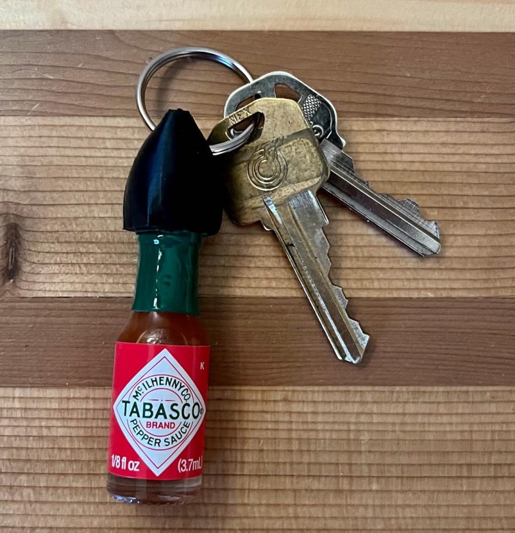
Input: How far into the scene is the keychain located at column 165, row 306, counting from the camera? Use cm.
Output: 17.0 centimeters.
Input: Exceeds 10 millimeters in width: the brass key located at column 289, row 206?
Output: Yes.
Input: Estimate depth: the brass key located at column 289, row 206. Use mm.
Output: 187 millimeters.
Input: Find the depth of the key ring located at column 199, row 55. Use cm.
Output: 19.4 centimeters.
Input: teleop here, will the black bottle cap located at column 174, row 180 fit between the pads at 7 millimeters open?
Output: No.
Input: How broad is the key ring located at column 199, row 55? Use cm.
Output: 2.6 centimeters.
